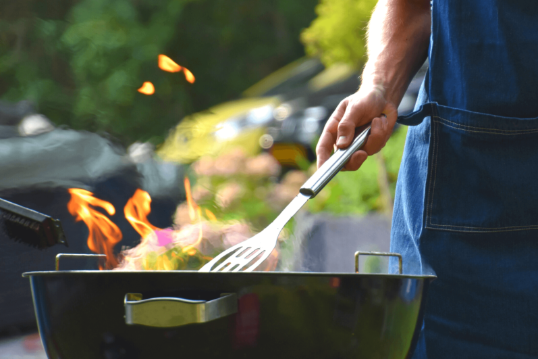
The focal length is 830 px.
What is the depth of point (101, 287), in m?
1.036
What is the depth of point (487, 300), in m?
1.287
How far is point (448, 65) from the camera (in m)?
1.363
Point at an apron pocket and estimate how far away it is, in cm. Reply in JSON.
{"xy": [517, 169], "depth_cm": 128.5}
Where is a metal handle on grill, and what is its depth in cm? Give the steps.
Position in the image: (176, 310)
Edges: (125, 312), (237, 307)
Size in the image = √((237 - 125)² + (312 - 307)²) = 112 px
True size ≈ 13.4 cm
Distance = focal length × true size / size in the image = 830 × 13.4 / 112 = 99.3 cm
